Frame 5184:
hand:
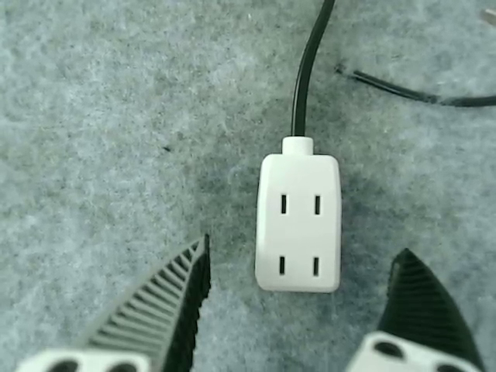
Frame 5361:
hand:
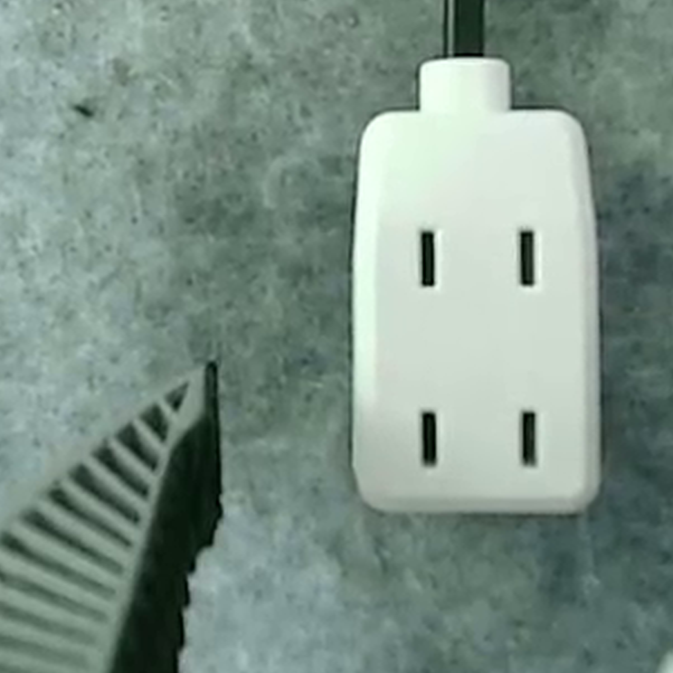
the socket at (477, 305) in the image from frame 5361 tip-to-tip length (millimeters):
52
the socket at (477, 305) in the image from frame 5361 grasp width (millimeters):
27
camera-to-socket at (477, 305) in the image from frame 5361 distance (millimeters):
114
